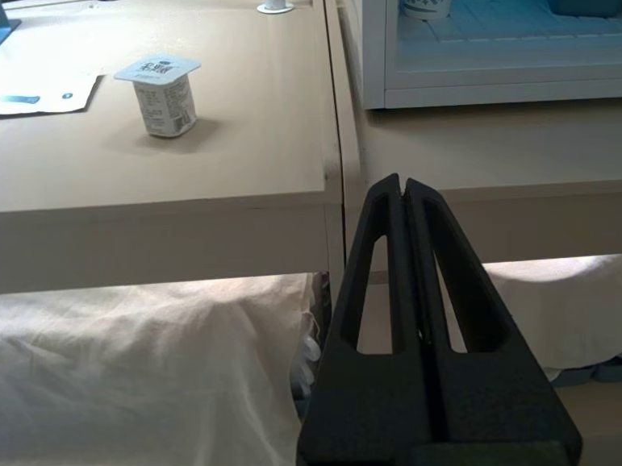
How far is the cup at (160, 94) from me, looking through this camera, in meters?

0.498 m.

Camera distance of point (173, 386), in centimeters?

77.0 cm.

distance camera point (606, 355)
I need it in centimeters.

77.1 cm.

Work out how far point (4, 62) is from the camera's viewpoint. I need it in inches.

28.0 in.

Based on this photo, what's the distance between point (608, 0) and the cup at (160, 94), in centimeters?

49.9 cm.

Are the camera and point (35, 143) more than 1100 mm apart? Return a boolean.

False

